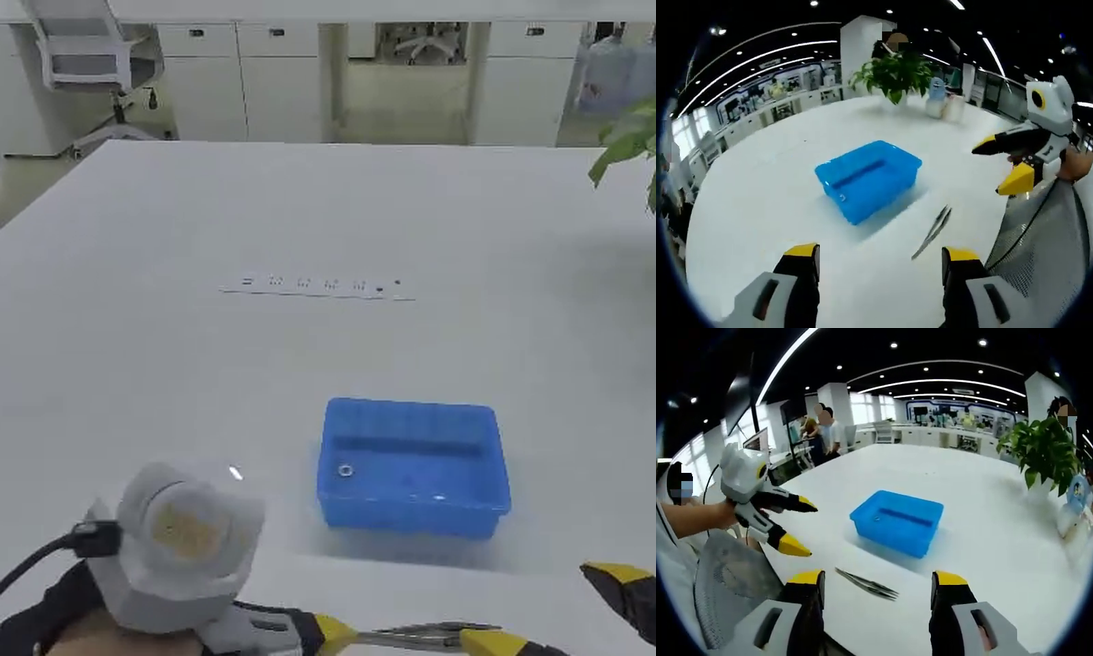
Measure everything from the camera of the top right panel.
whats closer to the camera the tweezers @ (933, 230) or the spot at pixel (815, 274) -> The spot at pixel (815, 274) is nearer.
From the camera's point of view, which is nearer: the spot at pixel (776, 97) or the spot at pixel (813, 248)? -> The nearer one is the spot at pixel (813, 248).
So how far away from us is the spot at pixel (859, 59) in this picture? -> Looks like 210.7 centimetres.
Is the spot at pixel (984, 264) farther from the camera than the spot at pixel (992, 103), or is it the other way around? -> That would be the spot at pixel (992, 103).
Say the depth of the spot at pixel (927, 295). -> It's 13.2 centimetres away.
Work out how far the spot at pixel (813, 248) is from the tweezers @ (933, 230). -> Around 18.5 centimetres, point to point.
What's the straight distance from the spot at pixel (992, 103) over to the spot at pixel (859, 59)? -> My estimate is 478.7 centimetres.
